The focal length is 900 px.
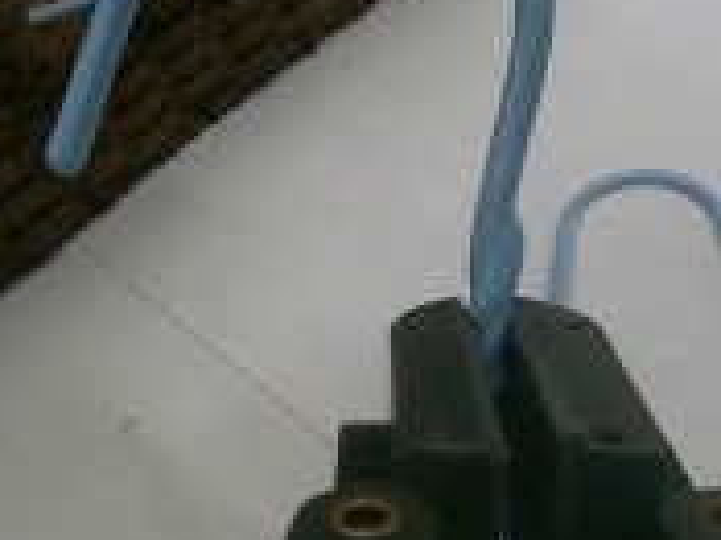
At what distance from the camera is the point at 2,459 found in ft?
0.83

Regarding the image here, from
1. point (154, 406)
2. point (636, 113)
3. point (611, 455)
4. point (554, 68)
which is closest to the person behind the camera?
point (611, 455)

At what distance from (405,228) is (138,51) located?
0.338ft

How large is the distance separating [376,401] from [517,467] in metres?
0.16

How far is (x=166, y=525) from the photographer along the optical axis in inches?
9.12

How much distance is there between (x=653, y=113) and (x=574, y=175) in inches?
1.44

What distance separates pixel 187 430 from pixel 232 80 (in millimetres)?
135

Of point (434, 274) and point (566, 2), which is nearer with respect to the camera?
point (434, 274)

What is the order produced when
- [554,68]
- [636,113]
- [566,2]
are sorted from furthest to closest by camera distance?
[566,2], [554,68], [636,113]

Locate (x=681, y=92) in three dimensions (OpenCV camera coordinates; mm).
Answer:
(107, -58, 296)

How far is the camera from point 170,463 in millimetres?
243

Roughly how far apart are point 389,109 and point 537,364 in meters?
0.24

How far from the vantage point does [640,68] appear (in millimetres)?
307

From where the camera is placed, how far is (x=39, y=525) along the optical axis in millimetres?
239

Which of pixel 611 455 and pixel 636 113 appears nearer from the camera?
pixel 611 455

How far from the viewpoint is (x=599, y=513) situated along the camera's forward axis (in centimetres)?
7.4

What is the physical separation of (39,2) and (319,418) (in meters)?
0.14

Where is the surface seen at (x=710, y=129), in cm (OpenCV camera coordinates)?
(11.2, -4.4, 28.3)

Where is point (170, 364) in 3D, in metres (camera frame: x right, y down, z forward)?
(-0.055, 0.028, 0.264)

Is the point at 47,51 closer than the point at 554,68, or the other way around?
the point at 47,51

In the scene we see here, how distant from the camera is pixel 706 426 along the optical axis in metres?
0.22

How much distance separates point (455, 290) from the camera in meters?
0.26

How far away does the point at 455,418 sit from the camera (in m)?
0.08
